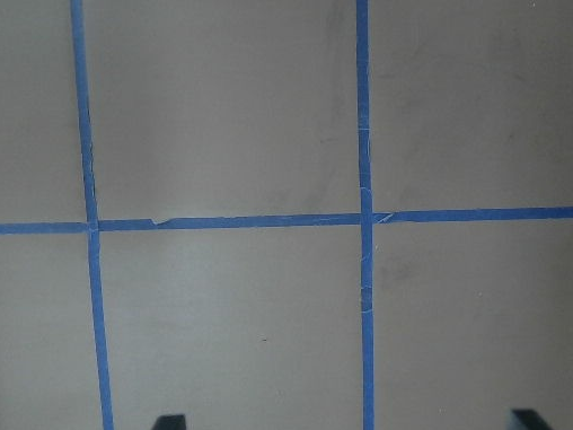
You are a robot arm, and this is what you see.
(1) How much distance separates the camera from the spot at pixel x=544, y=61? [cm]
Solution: 43.0
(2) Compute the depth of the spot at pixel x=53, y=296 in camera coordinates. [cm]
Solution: 48.8
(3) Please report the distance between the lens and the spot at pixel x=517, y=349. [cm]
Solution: 45.7
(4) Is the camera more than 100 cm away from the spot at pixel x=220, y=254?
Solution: No
